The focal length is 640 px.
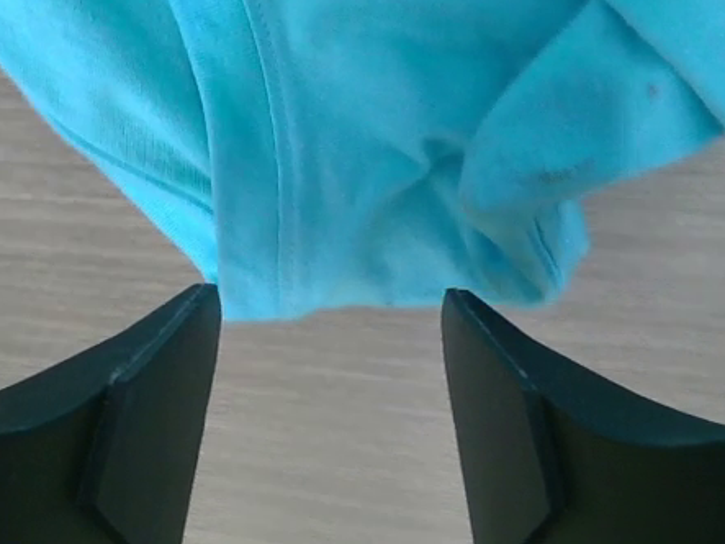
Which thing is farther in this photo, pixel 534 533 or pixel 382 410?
pixel 382 410

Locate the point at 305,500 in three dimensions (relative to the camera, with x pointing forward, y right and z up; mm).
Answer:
(223, -20, -77)

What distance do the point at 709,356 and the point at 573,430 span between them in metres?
0.115

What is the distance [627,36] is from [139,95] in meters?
0.097

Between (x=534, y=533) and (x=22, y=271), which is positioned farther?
(x=22, y=271)

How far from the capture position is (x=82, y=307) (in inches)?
8.00

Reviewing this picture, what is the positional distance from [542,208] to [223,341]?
0.111 meters

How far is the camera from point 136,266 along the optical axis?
0.626ft

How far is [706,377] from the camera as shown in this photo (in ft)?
0.554

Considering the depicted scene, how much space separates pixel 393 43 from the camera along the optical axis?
0.440ft

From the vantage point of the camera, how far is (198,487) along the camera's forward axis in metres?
0.232

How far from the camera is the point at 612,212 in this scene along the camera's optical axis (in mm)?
153

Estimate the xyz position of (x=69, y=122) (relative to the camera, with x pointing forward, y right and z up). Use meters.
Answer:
(0.139, -0.066, 0.034)

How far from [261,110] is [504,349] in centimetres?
7.7

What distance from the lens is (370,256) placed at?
154mm

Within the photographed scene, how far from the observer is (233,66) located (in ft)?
0.452

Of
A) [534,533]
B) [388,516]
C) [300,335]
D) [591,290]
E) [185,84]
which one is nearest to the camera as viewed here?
[534,533]

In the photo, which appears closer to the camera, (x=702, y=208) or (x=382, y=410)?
(x=702, y=208)

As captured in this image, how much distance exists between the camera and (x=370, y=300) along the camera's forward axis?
16.2 cm

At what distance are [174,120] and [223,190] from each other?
0.019 meters

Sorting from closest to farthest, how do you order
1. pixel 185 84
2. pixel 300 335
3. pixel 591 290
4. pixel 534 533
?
pixel 534 533 → pixel 185 84 → pixel 591 290 → pixel 300 335

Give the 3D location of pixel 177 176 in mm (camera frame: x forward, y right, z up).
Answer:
(148, -43, 23)

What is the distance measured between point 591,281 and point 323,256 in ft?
0.221
